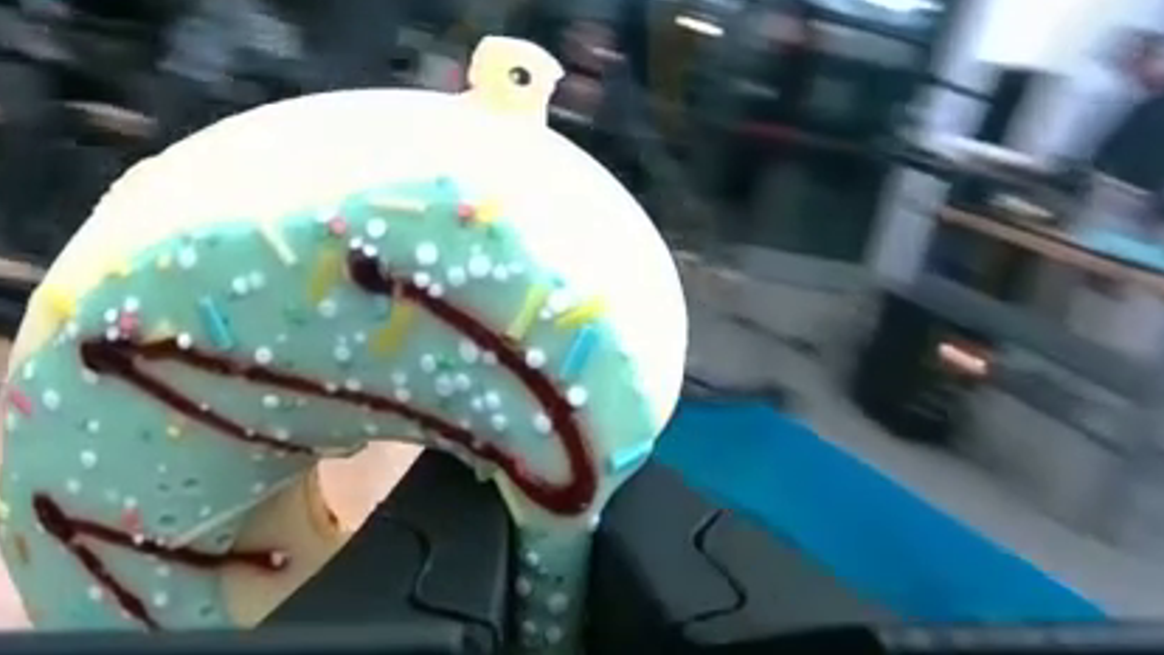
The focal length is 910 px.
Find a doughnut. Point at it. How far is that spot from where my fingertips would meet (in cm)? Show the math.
Where the fingertips would meet: pixel (544, 442), depth ≈ 10.9 cm
Doughnut: pixel (375, 268), depth ≈ 7.8 cm
Ahead = object depth − fingertip depth = 7.8 − 10.9 = -3.1 cm
Right of the fingertips ≈ -1.7 cm
Down from the fingertips ≈ -2.0 cm
Distance = √(ahead² + right² + down²) = √((-3.1)² + (-1.7)² + (-2.0)²) = 4.1 cm
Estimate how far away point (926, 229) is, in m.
3.862
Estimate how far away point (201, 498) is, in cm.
9.0
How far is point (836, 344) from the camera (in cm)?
416.3
